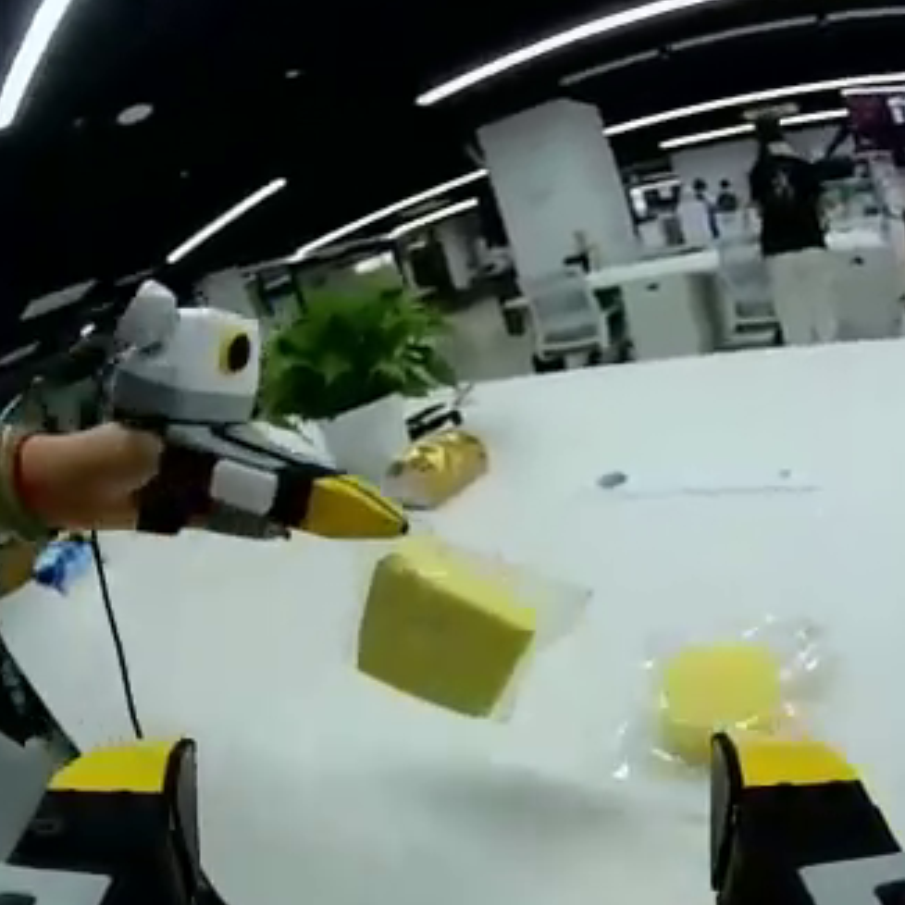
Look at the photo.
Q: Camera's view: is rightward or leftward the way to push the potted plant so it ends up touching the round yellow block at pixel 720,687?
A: rightward
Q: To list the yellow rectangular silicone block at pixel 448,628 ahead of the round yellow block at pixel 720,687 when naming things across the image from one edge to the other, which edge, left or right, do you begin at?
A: left
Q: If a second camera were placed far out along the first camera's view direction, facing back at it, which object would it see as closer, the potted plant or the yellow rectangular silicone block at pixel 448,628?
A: the potted plant
